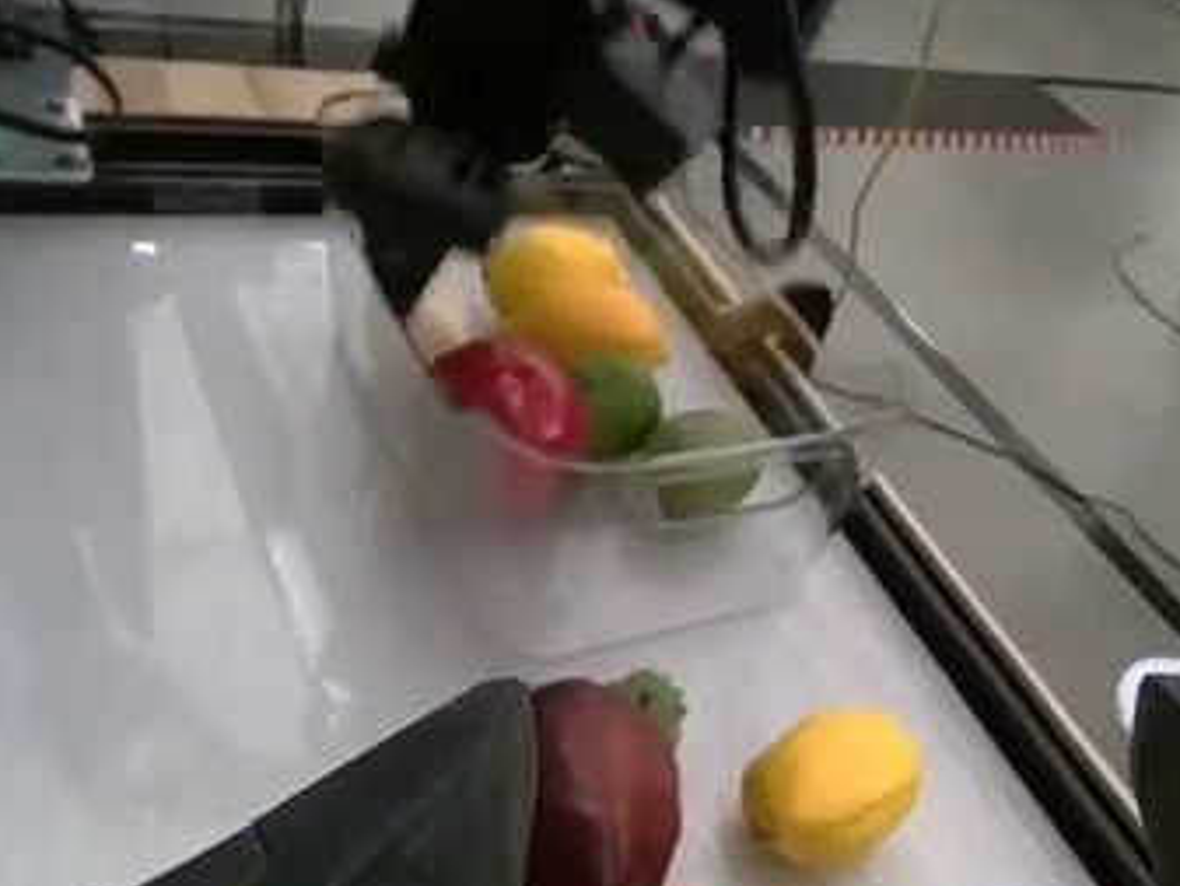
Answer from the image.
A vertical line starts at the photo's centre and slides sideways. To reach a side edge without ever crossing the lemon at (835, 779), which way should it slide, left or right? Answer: Left.
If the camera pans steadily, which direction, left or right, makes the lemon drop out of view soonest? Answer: Left.
